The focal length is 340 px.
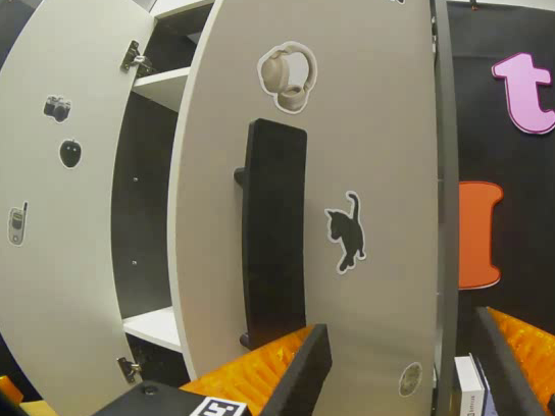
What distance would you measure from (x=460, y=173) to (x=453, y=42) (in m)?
0.491

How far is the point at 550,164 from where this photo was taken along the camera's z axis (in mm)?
632

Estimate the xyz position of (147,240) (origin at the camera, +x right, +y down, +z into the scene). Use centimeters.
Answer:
(-26.7, 7.4, 61.9)

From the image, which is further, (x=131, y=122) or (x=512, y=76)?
(x=512, y=76)

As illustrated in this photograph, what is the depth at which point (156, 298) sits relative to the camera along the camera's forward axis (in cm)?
63.9

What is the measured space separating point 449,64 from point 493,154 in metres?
0.532

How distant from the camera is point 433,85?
12.78 inches

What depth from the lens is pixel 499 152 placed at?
69.6cm

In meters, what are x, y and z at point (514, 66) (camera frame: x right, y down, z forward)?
(0.665, -0.480, 0.682)

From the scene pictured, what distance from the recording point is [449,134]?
12.27 inches

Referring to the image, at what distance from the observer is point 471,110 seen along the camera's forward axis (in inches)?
28.85

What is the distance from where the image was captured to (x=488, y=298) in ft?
2.257

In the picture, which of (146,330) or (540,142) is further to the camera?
(540,142)

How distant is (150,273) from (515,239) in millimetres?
868

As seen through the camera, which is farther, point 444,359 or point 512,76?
point 512,76

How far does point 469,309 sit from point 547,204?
0.387 metres

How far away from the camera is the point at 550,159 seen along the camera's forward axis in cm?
63.3
